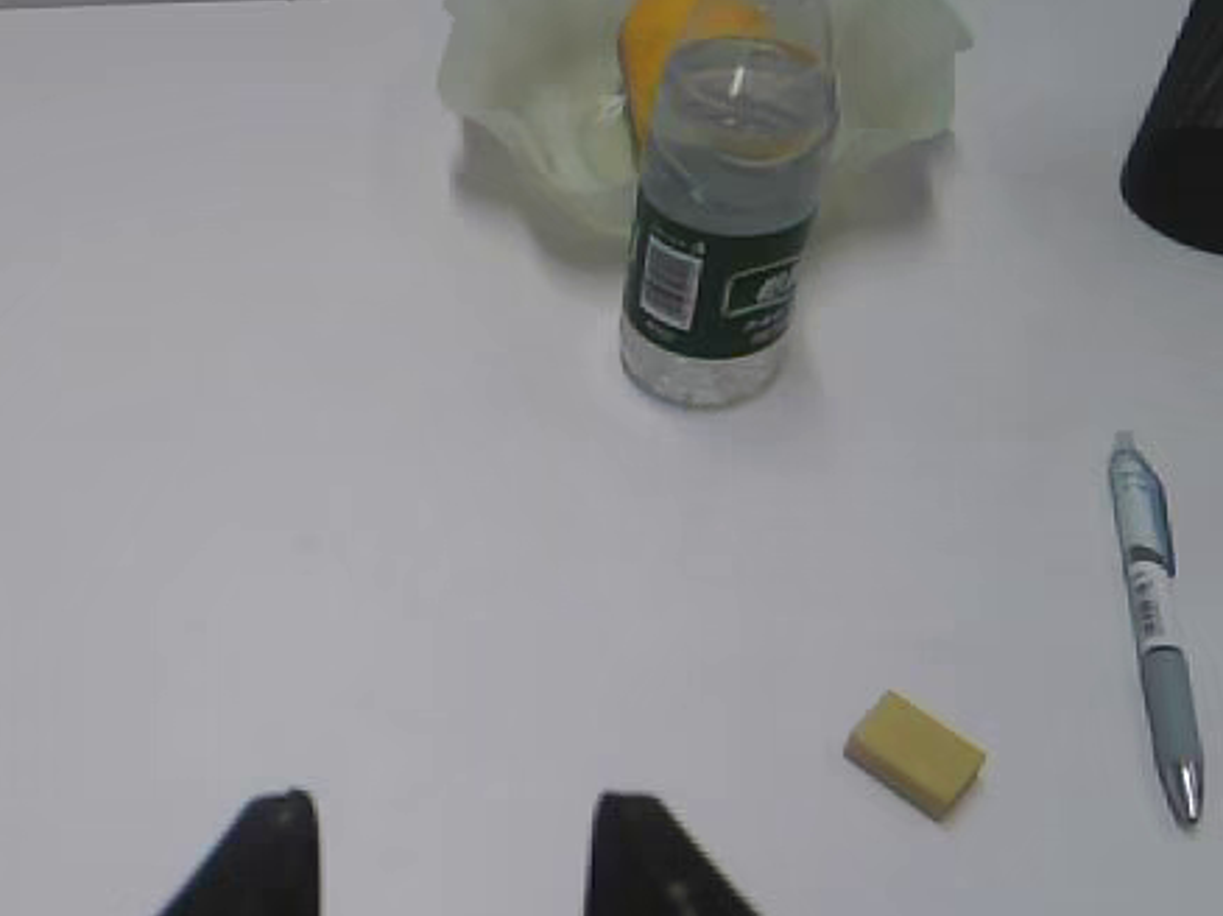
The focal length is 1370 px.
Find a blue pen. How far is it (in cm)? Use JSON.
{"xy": [1151, 624], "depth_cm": 41.5}
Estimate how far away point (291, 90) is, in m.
0.63
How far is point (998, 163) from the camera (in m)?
0.58
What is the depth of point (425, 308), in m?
0.53
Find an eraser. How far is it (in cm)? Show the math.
Location: (917, 755)
Opposite edges: (891, 788), (939, 722)
Size in the image = √((939 - 891)² + (788 - 722)²) = 82 px
Actual size ≈ 2.3 cm
Depth = focal length · actual size / size in the image = 1370 · 2.3 / 82 = 38.4 cm
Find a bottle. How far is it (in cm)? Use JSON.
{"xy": [730, 213], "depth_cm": 42.8}
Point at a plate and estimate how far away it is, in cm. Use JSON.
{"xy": [515, 74], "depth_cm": 59.2}
